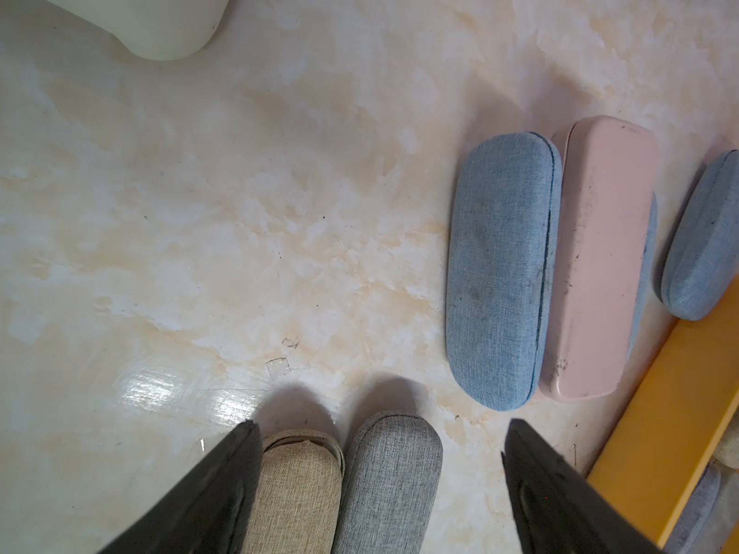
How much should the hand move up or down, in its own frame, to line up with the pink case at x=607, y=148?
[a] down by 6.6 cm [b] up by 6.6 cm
b
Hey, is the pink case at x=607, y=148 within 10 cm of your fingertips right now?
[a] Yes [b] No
b
